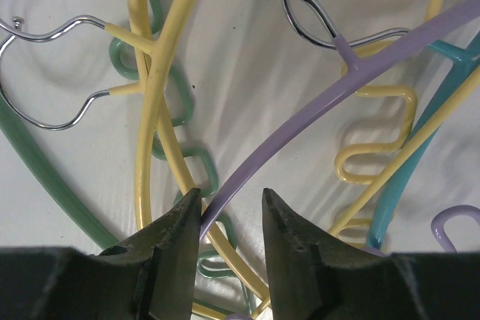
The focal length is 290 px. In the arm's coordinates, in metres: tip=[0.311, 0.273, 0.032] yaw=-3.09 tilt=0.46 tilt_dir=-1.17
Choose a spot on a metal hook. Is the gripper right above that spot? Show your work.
Metal hook: at (101, 93)
Where the gripper would land: (239, 172)
Offset right in the image ~ -0.079 m
Offset up in the image ~ 0.043 m
Image right, in the arm's axes = (cos(yaw), sin(yaw)) = (cos(-3.09), sin(-3.09)) = (-0.999, -0.052)
Image up, in the arm's axes = (-sin(yaw), cos(yaw)) = (0.052, -0.999)
Move = offset right * image right + offset up * image up = -0.079 * (-0.999, -0.052) + 0.043 * (0.052, -0.999) = (0.081, -0.039) m
Goal = tip + move = (0.311, 0.273) + (0.081, -0.039) = (0.392, 0.234) m
Length of the move = sqrt(0.081**2 + (-0.039)**2) = 0.090 m
Lined up (within 0.02 m)? 0.090 >= 0.02, so no
